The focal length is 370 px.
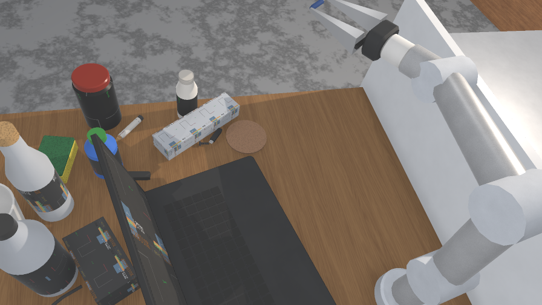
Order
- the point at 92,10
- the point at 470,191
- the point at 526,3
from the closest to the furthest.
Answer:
the point at 470,191
the point at 92,10
the point at 526,3

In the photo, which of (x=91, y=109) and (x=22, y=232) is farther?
(x=91, y=109)

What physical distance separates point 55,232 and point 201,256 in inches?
10.13

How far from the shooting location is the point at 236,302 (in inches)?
24.43

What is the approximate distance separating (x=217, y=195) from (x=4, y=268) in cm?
35.2

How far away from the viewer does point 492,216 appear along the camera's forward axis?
0.410 meters

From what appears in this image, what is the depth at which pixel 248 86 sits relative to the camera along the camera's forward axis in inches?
70.03

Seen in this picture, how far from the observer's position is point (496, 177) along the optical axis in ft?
1.403

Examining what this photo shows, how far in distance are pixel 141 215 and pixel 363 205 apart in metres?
0.452

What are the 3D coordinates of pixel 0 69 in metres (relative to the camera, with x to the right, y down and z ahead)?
(-1.168, -0.359, 1.592)

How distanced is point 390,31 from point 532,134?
0.815 metres

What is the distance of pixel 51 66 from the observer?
1.648 meters

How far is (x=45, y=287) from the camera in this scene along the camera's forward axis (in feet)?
1.805

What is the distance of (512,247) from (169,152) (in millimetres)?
634

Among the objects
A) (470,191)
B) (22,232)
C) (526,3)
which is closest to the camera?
(22,232)

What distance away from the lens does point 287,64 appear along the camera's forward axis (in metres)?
1.911

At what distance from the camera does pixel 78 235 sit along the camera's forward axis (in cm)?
58.9

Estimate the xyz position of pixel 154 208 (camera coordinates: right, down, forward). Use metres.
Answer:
(-0.218, 0.105, 0.690)

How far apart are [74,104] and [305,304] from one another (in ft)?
4.449

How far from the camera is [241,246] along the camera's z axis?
2.220ft

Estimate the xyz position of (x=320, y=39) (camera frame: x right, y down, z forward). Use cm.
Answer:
(28.0, -63.3, 207.1)

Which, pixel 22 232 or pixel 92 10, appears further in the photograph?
pixel 92 10

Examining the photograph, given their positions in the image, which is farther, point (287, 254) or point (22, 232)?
point (287, 254)
